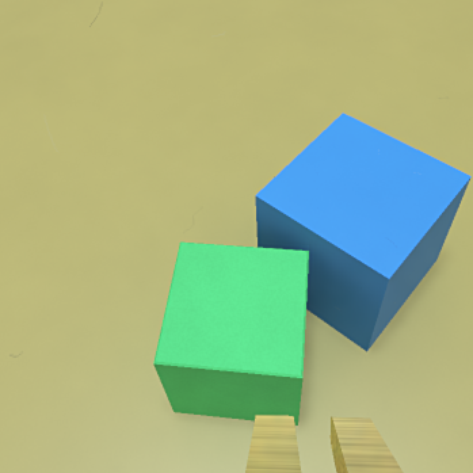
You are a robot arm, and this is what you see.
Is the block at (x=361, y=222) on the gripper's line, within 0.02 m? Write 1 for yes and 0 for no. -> 0
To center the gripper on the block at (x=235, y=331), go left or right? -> left
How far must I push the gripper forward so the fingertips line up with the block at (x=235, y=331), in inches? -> 3.0 in
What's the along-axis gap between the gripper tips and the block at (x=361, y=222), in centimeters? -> 9.6 cm
